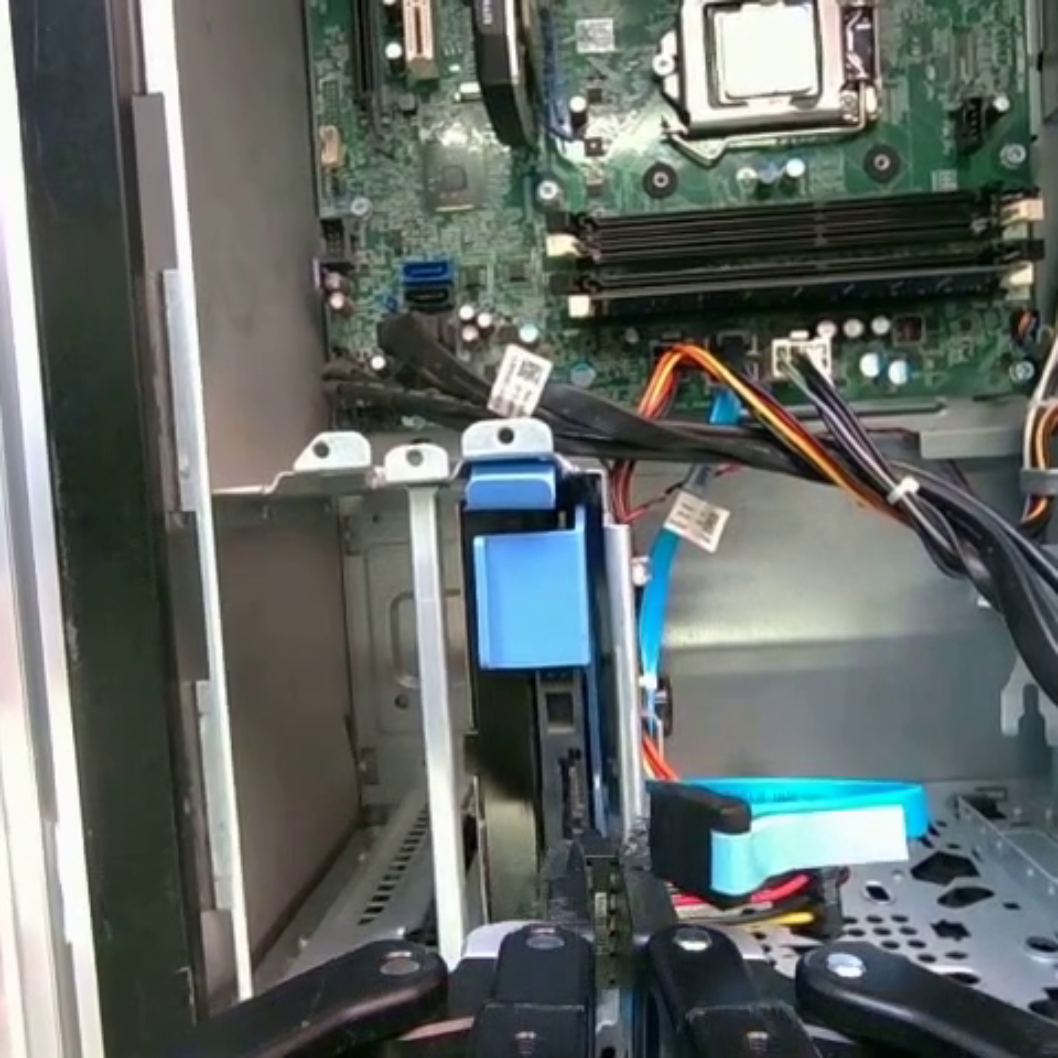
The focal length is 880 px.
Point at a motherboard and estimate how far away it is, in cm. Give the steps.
Location: (589, 181)
Edge pixels: (318, 201), (1039, 201)
Span in the image = 1039 - 318 = 721 px
Real span: about 24.4 cm
Distance from the camera = focal length * real span / span in the image = 880 * 24.4 / 721 = 29.8 cm
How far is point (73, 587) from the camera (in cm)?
15.9
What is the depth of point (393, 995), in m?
0.100
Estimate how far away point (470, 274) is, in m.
0.307
